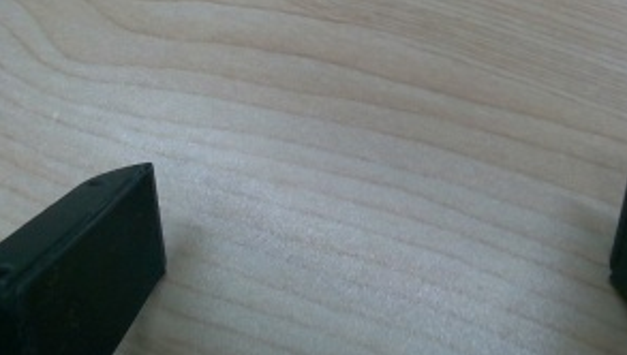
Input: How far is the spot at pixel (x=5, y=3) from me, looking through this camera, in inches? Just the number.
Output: 5.3
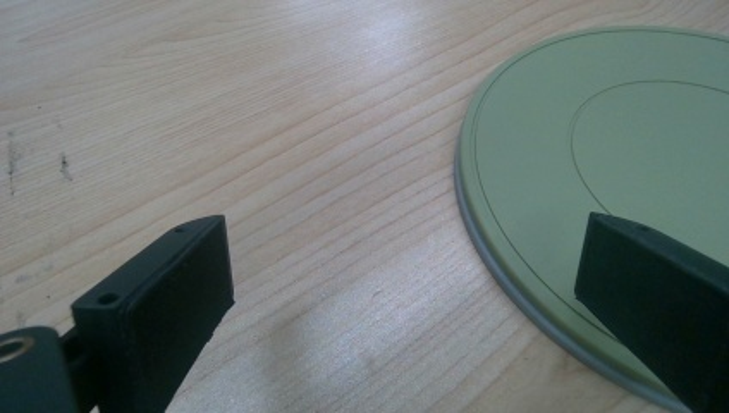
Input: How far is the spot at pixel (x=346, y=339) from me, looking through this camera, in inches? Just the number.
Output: 4.5
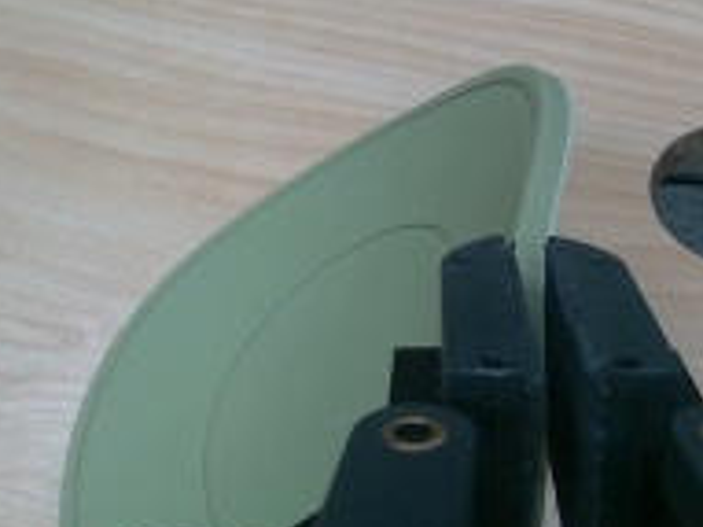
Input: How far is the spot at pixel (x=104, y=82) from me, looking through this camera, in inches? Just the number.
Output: 11.1
